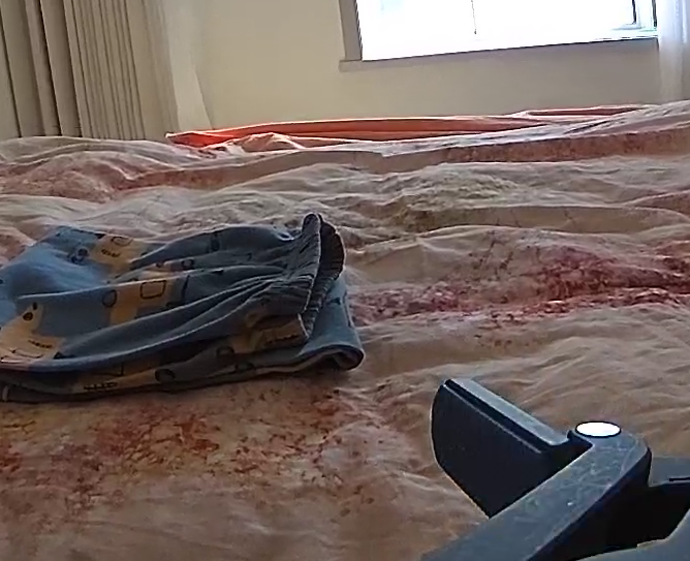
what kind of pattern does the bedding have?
it has blotchy, speckled reddish patches over a pale background.
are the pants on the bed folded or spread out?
folded up
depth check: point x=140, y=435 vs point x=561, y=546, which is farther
point x=140, y=435
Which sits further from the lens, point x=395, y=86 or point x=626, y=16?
point x=626, y=16
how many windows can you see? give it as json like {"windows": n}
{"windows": 1}
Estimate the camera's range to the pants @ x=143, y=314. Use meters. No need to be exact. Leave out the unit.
0.42
